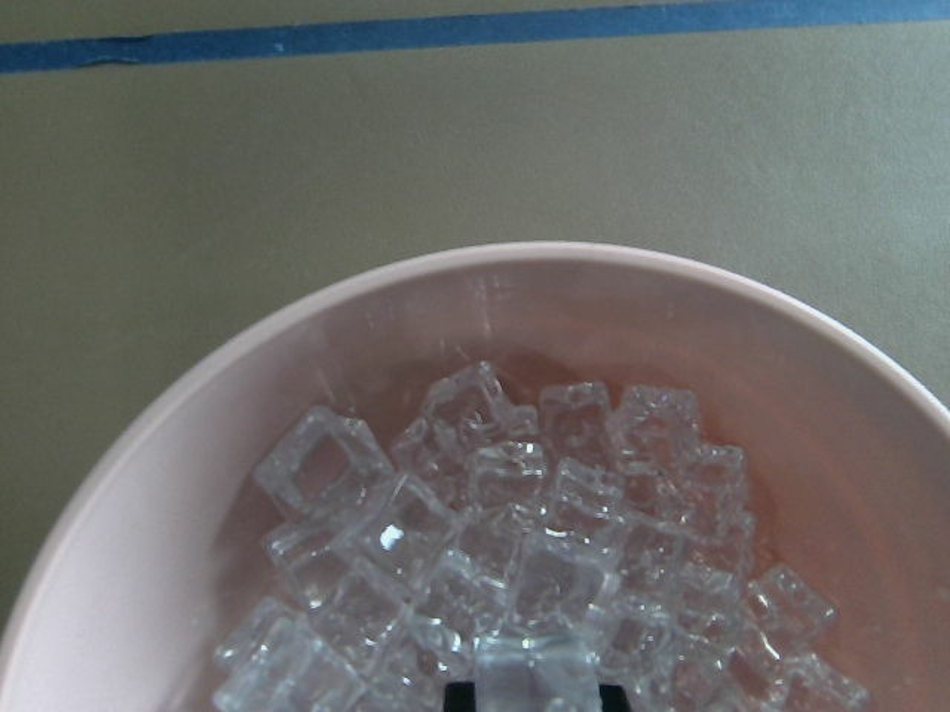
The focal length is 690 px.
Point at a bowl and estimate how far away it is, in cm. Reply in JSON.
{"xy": [150, 570], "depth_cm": 15.0}
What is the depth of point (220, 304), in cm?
22.3
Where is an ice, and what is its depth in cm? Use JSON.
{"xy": [324, 467], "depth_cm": 17.9}
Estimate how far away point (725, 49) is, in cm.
23.3
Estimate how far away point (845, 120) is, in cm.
23.3
